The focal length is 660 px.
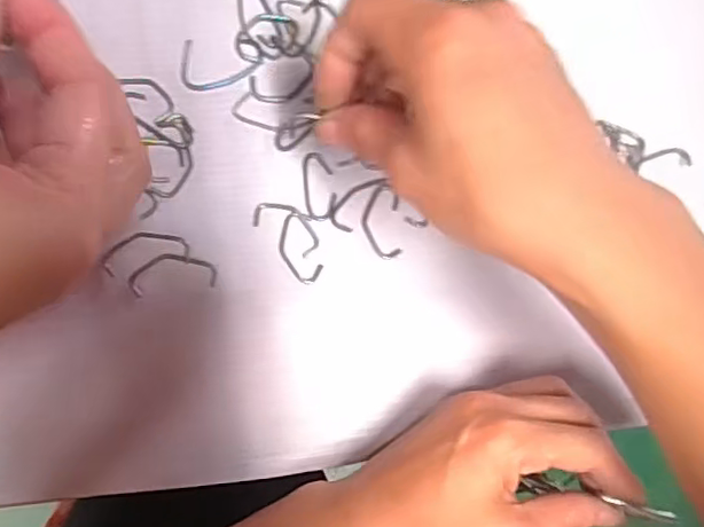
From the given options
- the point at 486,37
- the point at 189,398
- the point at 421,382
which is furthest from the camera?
the point at 421,382

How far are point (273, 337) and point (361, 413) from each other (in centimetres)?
5.6

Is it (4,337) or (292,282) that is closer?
(4,337)

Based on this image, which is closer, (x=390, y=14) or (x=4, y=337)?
(x=390, y=14)

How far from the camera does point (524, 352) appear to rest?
329mm

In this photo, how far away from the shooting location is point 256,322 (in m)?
0.305

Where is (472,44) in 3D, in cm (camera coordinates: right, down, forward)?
(3.4, -6.3, 21.9)

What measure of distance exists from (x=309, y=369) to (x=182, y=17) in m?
0.171

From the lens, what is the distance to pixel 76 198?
0.159m

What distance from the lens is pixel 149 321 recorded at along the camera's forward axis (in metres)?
0.289

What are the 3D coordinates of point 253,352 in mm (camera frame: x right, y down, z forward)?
(-47, 43, 304)

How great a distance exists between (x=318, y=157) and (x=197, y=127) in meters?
0.058

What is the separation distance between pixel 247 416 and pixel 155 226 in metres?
0.097

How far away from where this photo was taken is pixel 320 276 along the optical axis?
316mm

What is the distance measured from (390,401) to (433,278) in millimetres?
63

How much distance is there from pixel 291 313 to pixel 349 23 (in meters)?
0.125

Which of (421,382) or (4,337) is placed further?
(421,382)

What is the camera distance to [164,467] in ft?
0.930

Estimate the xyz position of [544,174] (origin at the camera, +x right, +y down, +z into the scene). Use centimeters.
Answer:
(5.4, -2.4, 21.2)

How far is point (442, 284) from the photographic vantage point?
332mm

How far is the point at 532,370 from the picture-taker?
32.9 cm

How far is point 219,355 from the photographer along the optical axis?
0.977 feet

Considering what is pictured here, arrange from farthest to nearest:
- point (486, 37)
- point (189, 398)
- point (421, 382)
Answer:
point (421, 382), point (189, 398), point (486, 37)
